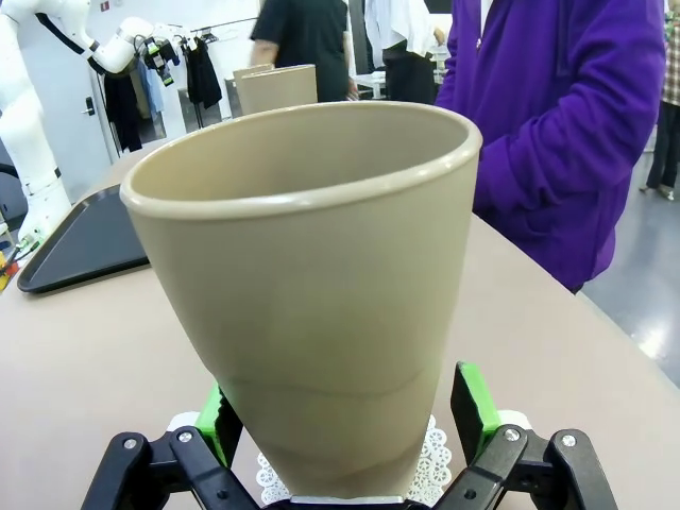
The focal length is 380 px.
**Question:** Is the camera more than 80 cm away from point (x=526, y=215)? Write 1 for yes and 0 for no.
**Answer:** 0

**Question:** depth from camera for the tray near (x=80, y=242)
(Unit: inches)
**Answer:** 18.1 in

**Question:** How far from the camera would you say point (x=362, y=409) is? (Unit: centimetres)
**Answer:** 8.4 cm

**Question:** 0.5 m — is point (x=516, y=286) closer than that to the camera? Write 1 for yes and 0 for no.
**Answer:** 1

